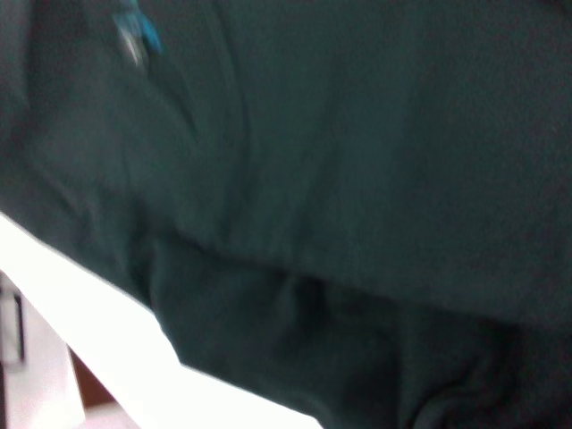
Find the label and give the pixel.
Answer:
[138,31]

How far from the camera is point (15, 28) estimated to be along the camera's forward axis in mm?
354

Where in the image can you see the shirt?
(357,179)

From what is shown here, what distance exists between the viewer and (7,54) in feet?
1.18
